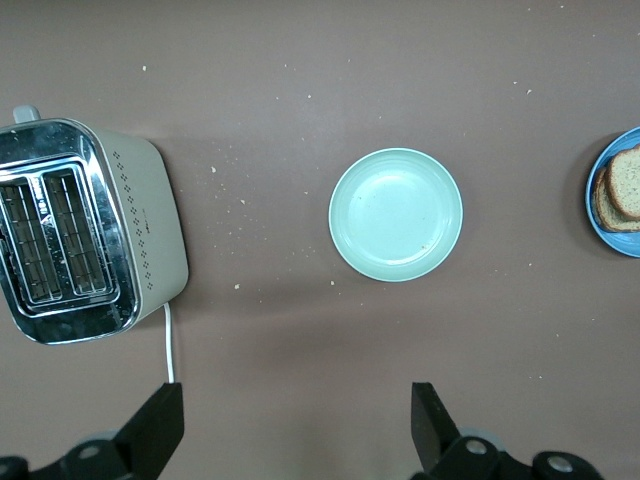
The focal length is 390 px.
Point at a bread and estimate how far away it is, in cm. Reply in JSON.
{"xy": [623, 170], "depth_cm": 54.2}
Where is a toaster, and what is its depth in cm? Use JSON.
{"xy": [92, 244], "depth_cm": 44.5}
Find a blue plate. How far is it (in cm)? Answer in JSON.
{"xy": [625, 242], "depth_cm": 58.6}
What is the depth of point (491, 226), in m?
0.595
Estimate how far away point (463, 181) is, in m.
0.586
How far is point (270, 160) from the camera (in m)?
0.585
